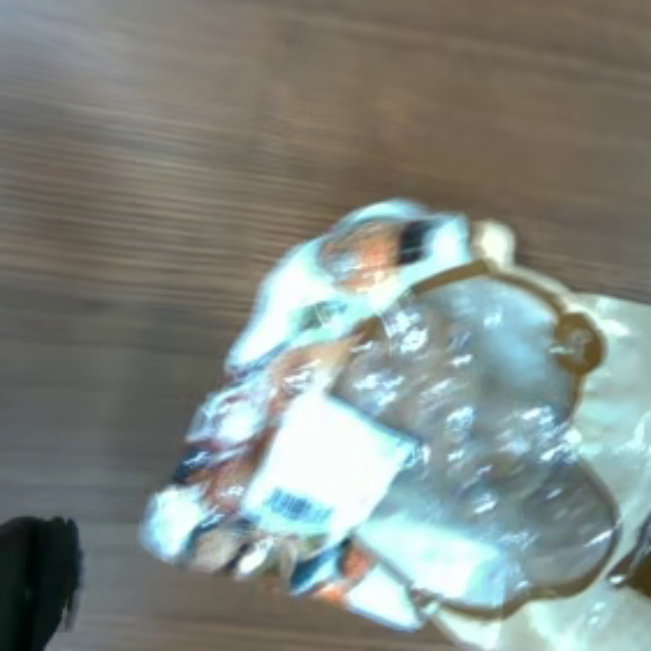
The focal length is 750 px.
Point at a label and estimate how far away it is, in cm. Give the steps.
Location: (337, 455)
Edges: (294, 533), (359, 413)
Size in the image = √((359 - 294)² + (533 - 413)²) = 136 px
Actual size ≈ 4.9 cm
Distance = focal length · actual size / size in the image = 750 · 4.9 / 136 = 27.0 cm
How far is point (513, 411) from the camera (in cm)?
27.9
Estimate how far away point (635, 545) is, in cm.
30.2
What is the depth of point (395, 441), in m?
0.27
